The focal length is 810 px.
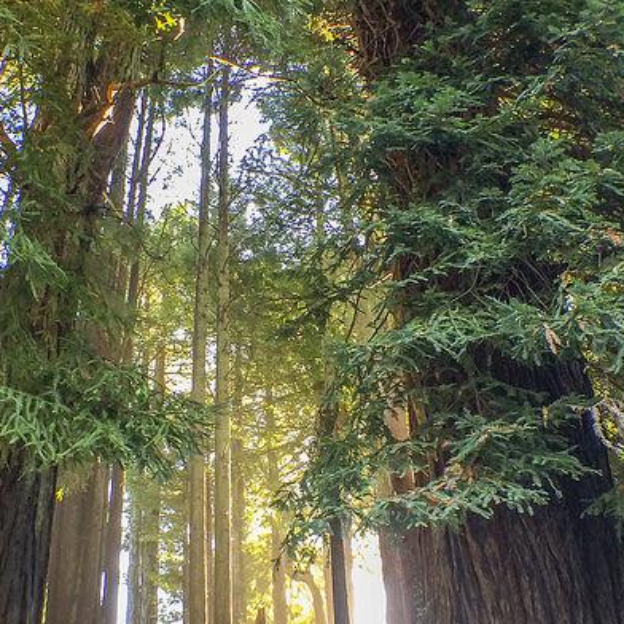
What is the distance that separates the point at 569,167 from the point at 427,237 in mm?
1106

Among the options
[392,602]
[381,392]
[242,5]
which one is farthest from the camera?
[392,602]

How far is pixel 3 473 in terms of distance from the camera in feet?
19.6

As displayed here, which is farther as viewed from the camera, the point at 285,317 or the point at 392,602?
the point at 392,602

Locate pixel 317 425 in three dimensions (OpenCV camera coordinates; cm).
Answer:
(6, 140, 988)

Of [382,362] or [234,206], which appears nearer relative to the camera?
[382,362]

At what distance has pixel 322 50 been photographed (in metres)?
7.43

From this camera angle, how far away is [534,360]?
18.2 ft

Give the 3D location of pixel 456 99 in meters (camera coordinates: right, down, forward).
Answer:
(1.04, -1.53, 5.92)

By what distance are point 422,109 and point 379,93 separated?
0.57 m

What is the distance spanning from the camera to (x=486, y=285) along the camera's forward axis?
236 inches

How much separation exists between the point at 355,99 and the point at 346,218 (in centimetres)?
125

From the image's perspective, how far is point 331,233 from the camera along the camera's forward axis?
9391 millimetres

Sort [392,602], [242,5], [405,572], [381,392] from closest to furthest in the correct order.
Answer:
[242,5], [381,392], [405,572], [392,602]

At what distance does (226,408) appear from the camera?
6.69 meters

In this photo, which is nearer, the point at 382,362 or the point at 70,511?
the point at 382,362

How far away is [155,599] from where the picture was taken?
22474 mm

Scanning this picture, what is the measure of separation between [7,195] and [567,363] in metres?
4.35

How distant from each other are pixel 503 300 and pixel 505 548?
72.5 inches

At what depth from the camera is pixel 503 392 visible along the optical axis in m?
6.03

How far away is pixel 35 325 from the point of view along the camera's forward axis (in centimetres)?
611

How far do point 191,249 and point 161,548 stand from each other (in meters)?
11.6

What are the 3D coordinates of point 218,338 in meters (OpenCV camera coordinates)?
(-1.43, 0.40, 12.30)
